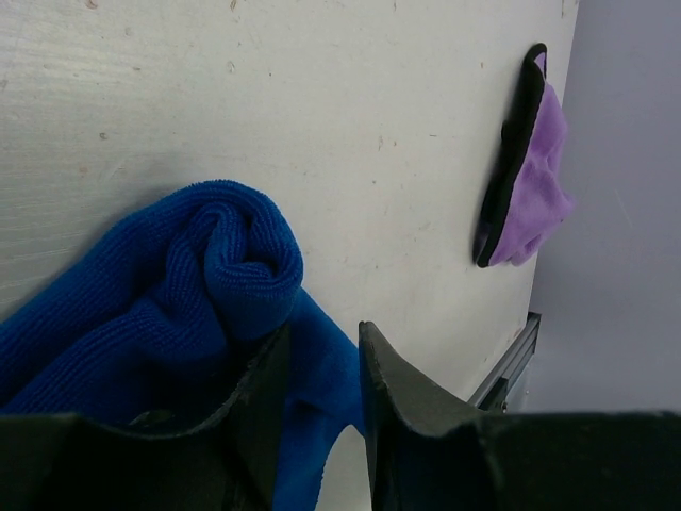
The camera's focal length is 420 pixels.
- Which way does the blue towel at (x=195, y=276) need to move relative to the camera to reach the purple towel at (x=526, y=204), farther or closer?
- farther
- left or right: which way does the purple towel at (x=526, y=204) go to reach the blue towel at (x=195, y=276)?
- left
